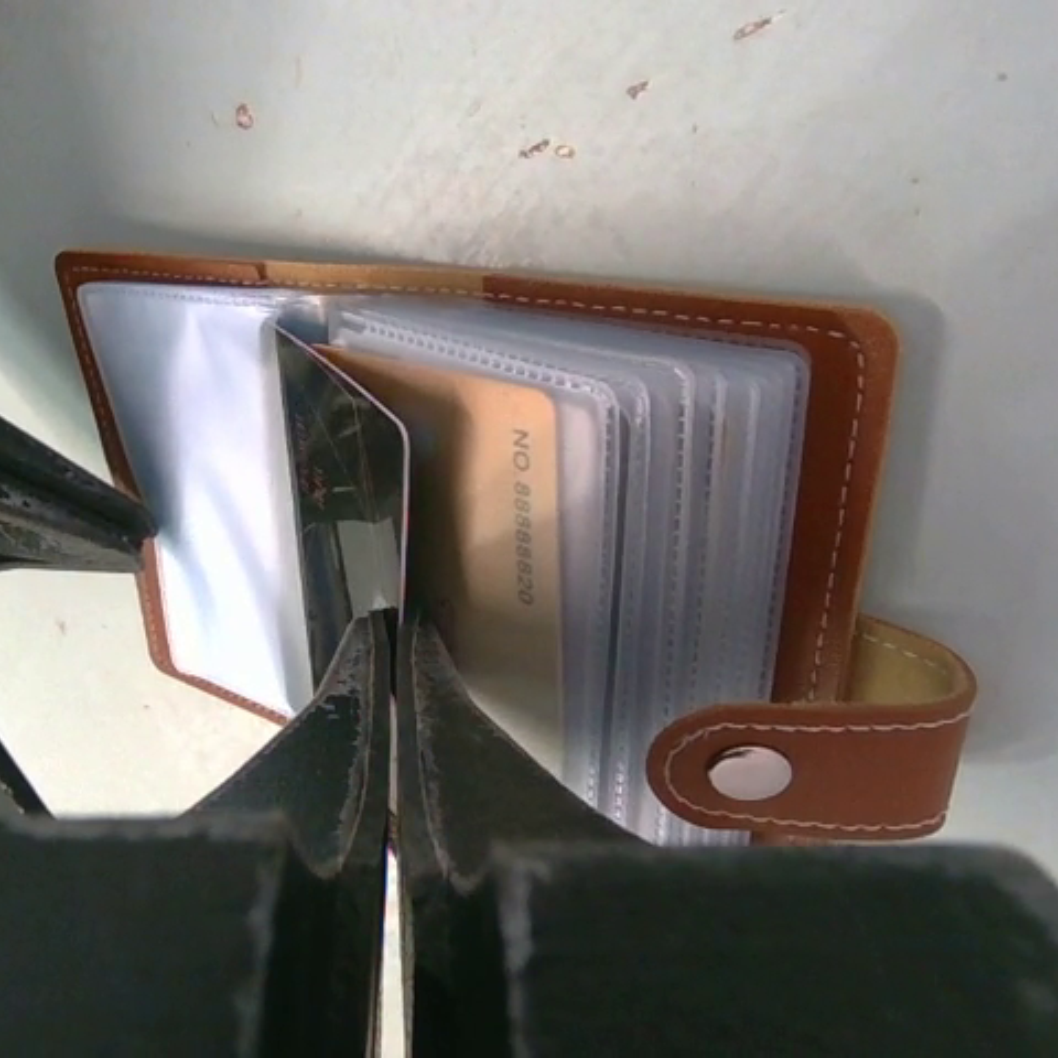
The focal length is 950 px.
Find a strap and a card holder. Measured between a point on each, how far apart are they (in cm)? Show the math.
Strap: pixel (783, 770), depth ≈ 11.1 cm
Card holder: pixel (860, 721), depth ≈ 10.8 cm
Offset across the image ≈ 1.0 cm
Depth offset = 11.1 - 10.8 = 0.3 cm
Straight-line distance = sqrt(offset across the image^2 + depth offset^2) = sqrt(1.0^2 + 0.3^2) = 1.0 cm
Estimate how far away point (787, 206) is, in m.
0.115
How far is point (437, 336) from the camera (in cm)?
13.6
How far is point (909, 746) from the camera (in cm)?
10.9
